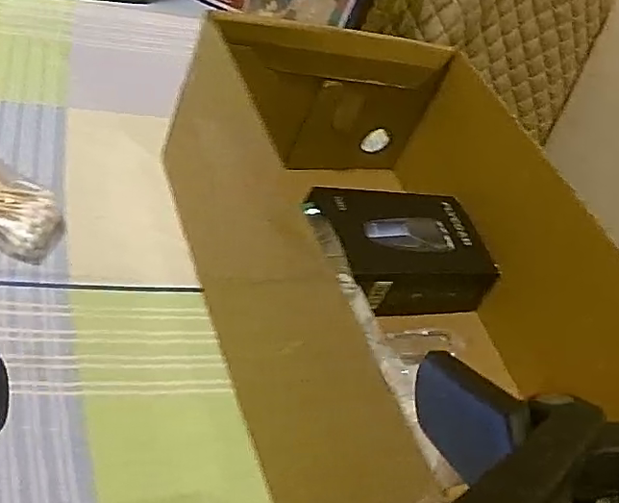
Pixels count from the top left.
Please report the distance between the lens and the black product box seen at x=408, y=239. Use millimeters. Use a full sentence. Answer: The z-distance from the camera to the black product box seen at x=408, y=239 is 488 mm.
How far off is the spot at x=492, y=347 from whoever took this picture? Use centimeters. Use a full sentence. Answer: Measured from the camera, the spot at x=492, y=347 is 51.4 cm away.
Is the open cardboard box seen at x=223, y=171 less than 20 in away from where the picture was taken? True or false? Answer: true
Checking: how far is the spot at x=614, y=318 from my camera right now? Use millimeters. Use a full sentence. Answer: The distance from the camera to the spot at x=614, y=318 is 420 mm.
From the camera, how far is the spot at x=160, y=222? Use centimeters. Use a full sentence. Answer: Measured from the camera, the spot at x=160, y=222 is 47.8 cm away.
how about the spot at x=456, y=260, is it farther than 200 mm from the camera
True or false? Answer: true
